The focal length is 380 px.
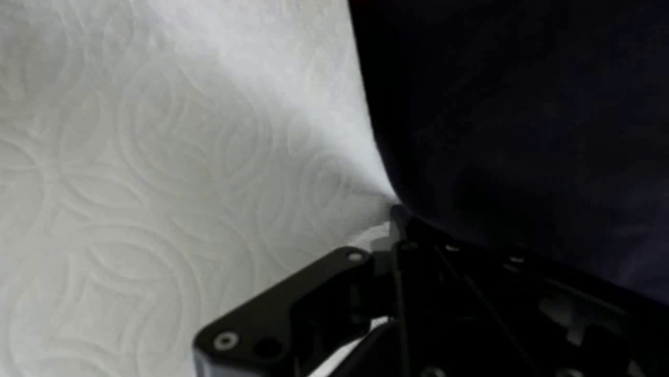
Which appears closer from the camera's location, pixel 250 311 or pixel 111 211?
pixel 250 311

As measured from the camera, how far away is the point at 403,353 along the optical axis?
0.074 metres

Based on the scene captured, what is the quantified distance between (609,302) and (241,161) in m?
0.131

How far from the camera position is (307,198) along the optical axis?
162 mm

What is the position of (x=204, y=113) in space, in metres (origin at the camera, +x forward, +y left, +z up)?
(0.156, 0.054, 0.031)

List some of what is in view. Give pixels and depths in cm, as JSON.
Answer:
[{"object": "thin white embossed paper towel", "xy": [157, 198], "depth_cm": 15.9}, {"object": "dark navy cloth-covered worktop", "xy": [522, 131], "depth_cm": 14.3}]

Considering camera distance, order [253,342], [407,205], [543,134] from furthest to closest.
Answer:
1. [407,205]
2. [543,134]
3. [253,342]

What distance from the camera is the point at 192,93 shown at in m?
0.155

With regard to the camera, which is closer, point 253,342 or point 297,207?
point 253,342

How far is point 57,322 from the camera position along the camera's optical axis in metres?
0.157

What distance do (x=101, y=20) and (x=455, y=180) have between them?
0.499ft

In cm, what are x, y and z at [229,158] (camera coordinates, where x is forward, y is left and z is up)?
(15.9, 4.4, 1.3)

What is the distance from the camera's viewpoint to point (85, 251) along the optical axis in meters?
0.157

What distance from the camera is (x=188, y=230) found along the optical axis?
15.9cm

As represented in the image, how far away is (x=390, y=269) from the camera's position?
0.397 ft

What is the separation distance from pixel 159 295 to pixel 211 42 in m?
0.104

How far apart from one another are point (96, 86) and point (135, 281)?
3.16 inches

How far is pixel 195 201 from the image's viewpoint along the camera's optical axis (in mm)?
159
